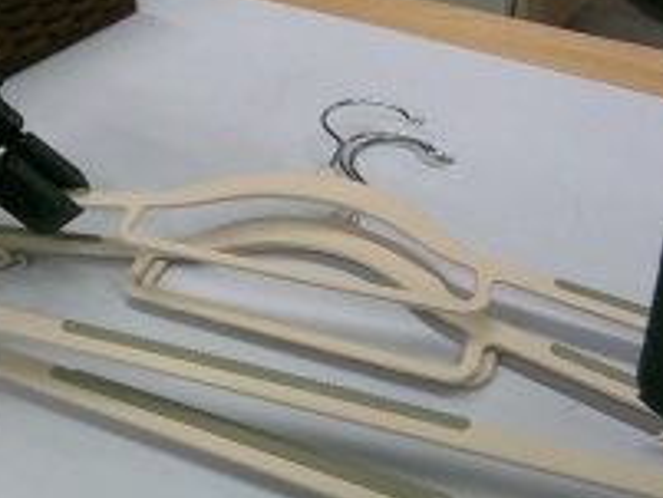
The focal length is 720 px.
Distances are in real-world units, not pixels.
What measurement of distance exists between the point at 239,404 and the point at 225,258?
0.073 m

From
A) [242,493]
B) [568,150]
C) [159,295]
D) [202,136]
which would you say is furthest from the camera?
[202,136]

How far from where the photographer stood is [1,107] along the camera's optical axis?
11.96 inches

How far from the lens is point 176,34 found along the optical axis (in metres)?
0.509

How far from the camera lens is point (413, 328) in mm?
296

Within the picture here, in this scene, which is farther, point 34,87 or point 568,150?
point 34,87

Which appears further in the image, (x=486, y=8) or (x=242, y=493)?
(x=486, y=8)

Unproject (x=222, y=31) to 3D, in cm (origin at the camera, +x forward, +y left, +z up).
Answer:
(51.0, 8.0, 15.9)

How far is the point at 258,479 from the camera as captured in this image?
0.814ft

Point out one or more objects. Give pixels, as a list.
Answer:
- hangers (295, 249)

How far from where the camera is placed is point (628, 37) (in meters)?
1.732

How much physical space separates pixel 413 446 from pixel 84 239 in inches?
7.05

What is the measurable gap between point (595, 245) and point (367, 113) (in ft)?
0.495

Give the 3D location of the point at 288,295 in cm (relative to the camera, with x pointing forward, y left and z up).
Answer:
(31.2, 1.9, -2.0)

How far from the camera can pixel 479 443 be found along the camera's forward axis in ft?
0.828

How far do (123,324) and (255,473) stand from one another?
9.2cm

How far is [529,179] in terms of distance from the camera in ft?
1.202

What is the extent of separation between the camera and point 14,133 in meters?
0.305
